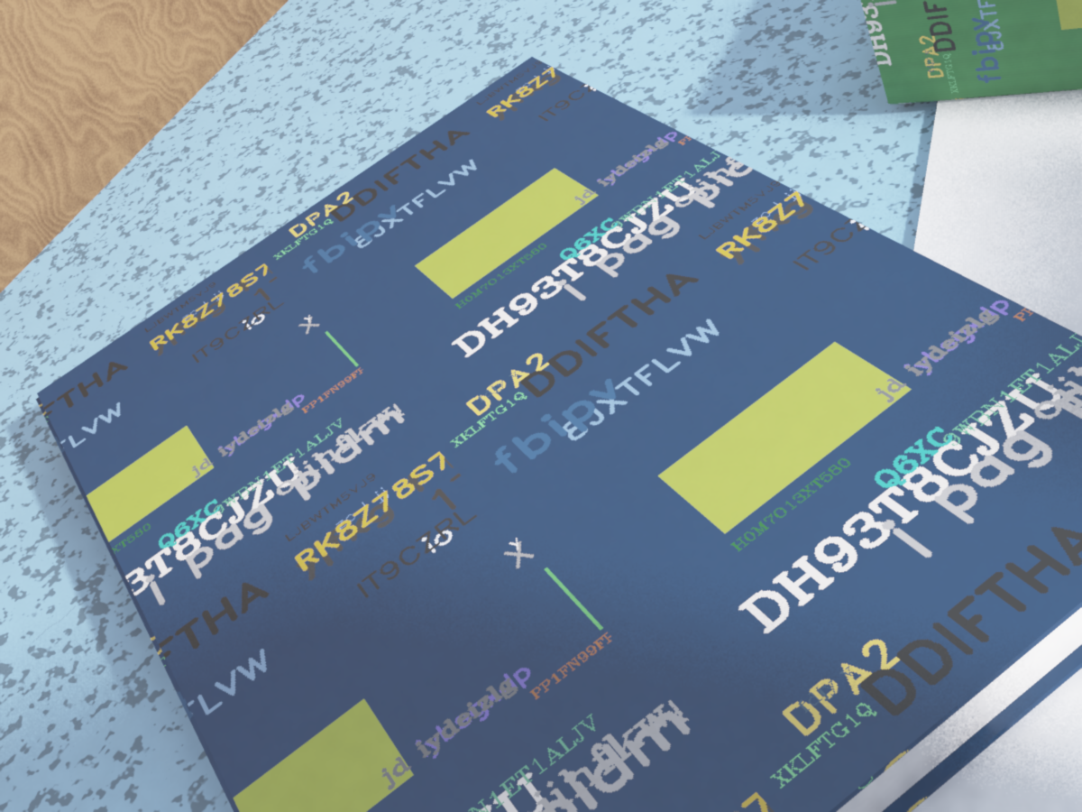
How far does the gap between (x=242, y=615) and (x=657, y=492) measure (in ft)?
0.237

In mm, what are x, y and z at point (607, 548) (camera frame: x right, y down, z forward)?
(10, 21, 211)

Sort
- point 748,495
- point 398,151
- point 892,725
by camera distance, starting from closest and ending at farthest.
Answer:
point 892,725, point 748,495, point 398,151

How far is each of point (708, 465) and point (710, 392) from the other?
1.6 centimetres

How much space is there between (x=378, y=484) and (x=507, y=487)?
0.026 metres

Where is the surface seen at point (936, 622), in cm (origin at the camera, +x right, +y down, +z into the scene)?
(5.0, 2.8, 18.0)

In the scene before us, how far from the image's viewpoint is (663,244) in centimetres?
26.0

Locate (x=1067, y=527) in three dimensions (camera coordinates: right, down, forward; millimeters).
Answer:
(68, 16, 183)

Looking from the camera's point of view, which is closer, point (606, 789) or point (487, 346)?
point (606, 789)

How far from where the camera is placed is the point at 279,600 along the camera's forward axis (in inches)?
9.11

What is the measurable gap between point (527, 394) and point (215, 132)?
7.95 inches

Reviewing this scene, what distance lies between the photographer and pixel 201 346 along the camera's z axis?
0.978 ft

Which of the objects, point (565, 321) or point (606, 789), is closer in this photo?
point (606, 789)

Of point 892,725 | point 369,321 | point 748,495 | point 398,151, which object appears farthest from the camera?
point 398,151

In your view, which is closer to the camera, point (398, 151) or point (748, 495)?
point (748, 495)

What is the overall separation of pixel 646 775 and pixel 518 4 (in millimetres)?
263

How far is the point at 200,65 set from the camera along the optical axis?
0.558 meters

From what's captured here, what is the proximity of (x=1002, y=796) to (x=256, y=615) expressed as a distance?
11.9 cm

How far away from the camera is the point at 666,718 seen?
0.185m

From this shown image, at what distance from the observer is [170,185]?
39.3 centimetres

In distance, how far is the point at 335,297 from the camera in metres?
0.291

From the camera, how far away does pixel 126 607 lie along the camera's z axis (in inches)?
10.55

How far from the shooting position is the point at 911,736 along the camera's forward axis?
17.0 cm
